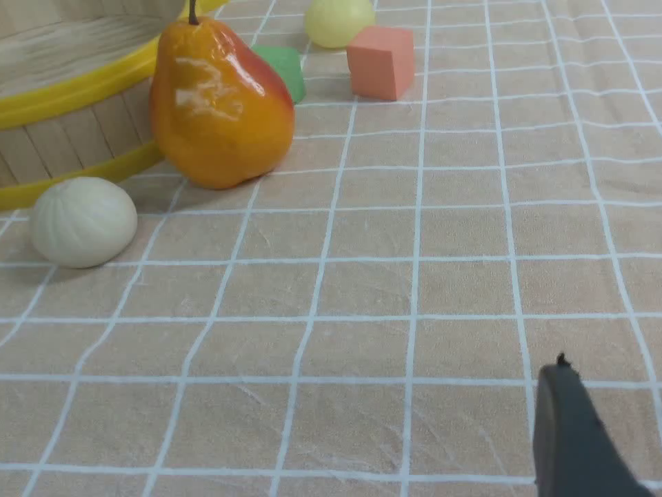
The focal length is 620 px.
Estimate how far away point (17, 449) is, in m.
0.262
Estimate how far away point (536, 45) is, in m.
0.481
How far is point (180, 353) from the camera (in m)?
0.292
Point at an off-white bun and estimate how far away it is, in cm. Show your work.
Pixel: (83, 220)
Opposite edges: (83, 177), (83, 268)
Apparent size = 268 - 177 = 91 px
True size ~ 4.9 cm
Distance from the camera = focal length * true size / apparent size = 620 * 4.9 / 91 = 33.4 cm
